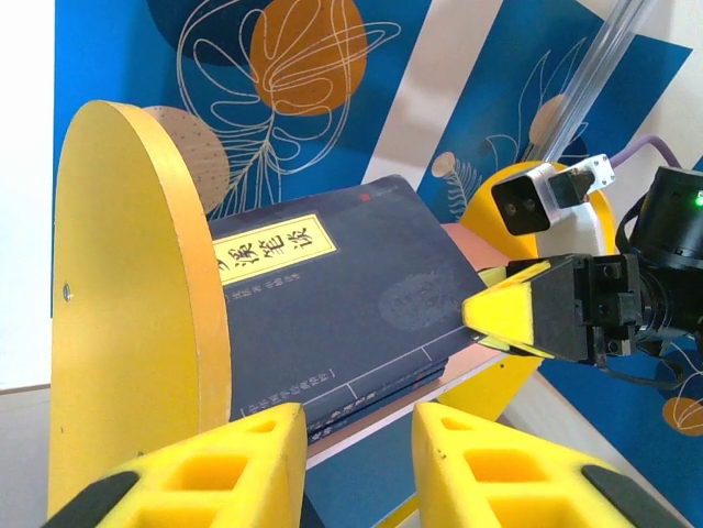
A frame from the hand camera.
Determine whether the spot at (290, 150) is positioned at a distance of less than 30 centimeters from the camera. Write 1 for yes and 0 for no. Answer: 0
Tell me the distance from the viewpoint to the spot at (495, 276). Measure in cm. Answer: 29.6
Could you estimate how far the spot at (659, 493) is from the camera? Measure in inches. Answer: 28.5
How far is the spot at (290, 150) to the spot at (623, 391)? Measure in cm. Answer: 71.3
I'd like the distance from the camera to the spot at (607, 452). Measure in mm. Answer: 789
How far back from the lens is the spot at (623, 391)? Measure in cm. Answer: 77.1
